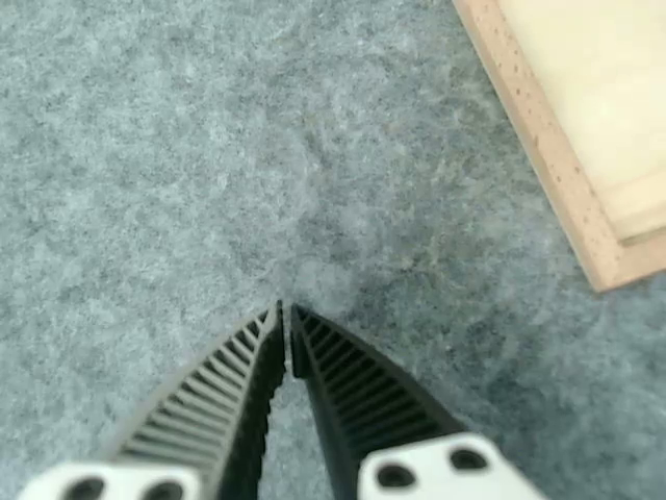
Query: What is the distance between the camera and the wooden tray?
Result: 12.4 cm
